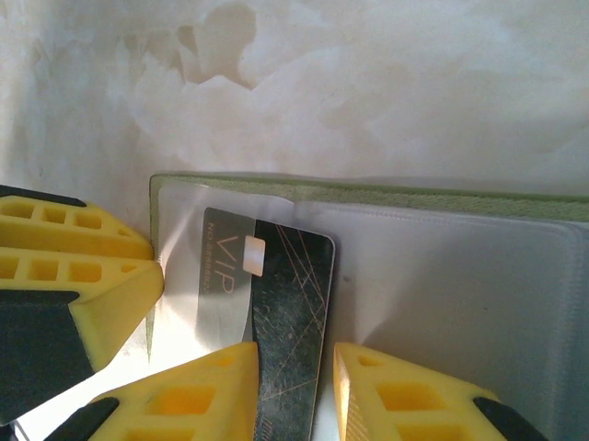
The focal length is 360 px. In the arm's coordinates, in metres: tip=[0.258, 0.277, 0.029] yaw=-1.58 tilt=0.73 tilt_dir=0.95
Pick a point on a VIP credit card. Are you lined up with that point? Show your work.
VIP credit card: pixel (281, 264)
Spot straight below the gripper: (327, 342)
Offset right in the image ≈ -0.016 m
Offset up in the image ≈ 0.022 m
Image right, in the arm's axes = (cos(yaw), sin(yaw)) = (cos(-1.58), sin(-1.58)) = (-0.009, -1.000)
Image up, in the arm's axes = (-sin(yaw), cos(yaw)) = (1.000, -0.009)
Move = offset right × image right + offset up × image up = -0.016 × (-0.009, -1.000) + 0.022 × (1.000, -0.009) = (0.022, 0.016) m
Goal = tip + move = (0.258, 0.277) + (0.022, 0.016) = (0.280, 0.293) m
Distance to move = √(0.022² + 0.016²) = 0.027 m
Lined up (within 0.02 m)? 0.027 ≥ 0.02, so no
